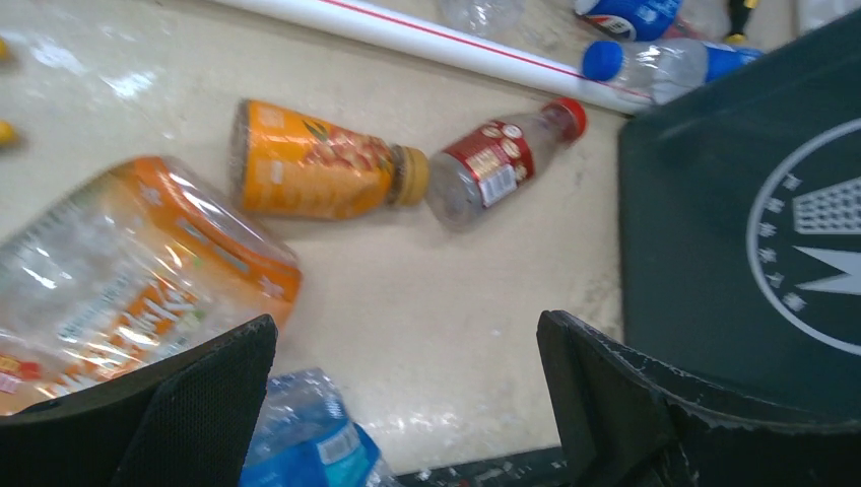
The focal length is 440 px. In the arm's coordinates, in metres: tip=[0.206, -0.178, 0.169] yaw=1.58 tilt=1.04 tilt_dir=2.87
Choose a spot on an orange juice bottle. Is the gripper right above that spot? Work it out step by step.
Orange juice bottle: at (315, 169)
Spot straight below the gripper: (319, 311)
Error right in the image ≈ -0.017 m
Error up in the image ≈ 0.076 m
Image right, in the arm's axes = (cos(yaw), sin(yaw)) = (cos(1.58), sin(1.58)) = (-0.009, 1.000)
Image up, in the arm's axes = (-sin(yaw), cos(yaw)) = (-1.000, -0.009)
Move = error right · image right + error up · image up = -0.017 · (-0.009, 1.000) + 0.076 · (-1.000, -0.009) = (-0.076, -0.018) m
New position = tip + move = (0.206, -0.178) + (-0.076, -0.018) = (0.130, -0.196) m
Distance to move = √((-0.076)² + (-0.018)²) = 0.078 m
Lined up (within 0.02 m)? 0.078 ≥ 0.02, so no
